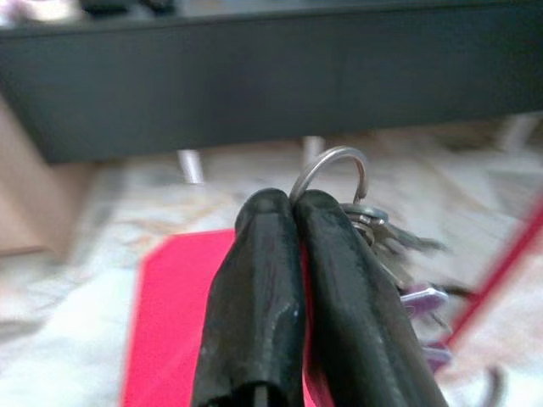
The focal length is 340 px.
**Question:** How far does pixel x=209, y=319 lie from the point of view of this shot (cm)?
**Answer:** 6.4 cm

**Question:** How far does pixel x=45, y=179 lie from the point of view of this shot (cm)?
**Answer:** 90.5 cm

**Question:** How far does pixel x=363, y=242 lie from the point of view of this shot (cm)?
**Answer:** 7.1 cm

**Question:** How far does pixel x=27, y=147 lie from the point of view of this shot (cm)?
**Answer:** 85.6 cm

